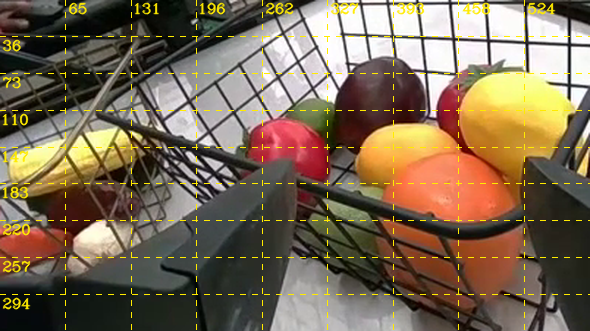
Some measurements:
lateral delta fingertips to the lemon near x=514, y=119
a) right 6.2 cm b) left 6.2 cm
a

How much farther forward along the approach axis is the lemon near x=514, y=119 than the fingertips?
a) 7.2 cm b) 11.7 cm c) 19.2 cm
b

